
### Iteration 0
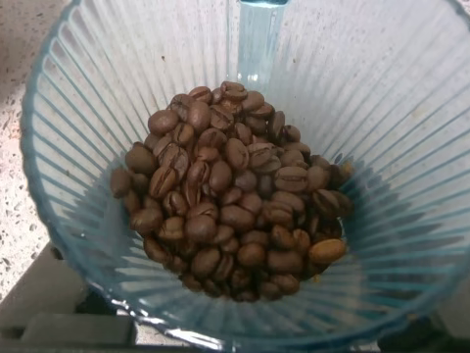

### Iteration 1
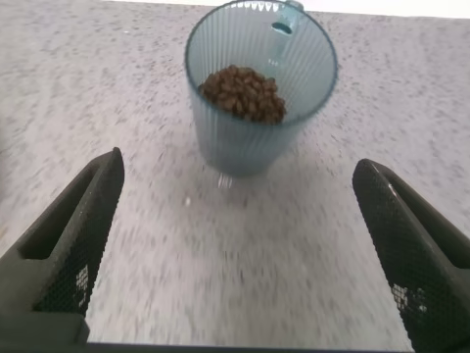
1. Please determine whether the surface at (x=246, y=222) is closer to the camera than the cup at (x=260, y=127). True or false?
false
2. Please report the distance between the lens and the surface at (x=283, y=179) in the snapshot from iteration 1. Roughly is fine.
approx. 268 mm
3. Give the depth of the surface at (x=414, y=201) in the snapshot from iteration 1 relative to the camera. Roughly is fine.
approx. 100 mm
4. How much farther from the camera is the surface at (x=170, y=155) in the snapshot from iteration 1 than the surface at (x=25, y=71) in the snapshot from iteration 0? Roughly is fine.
80 mm
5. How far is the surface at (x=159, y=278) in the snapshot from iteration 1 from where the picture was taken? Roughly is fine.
approx. 234 mm
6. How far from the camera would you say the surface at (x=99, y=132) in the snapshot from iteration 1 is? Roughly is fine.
approx. 264 mm
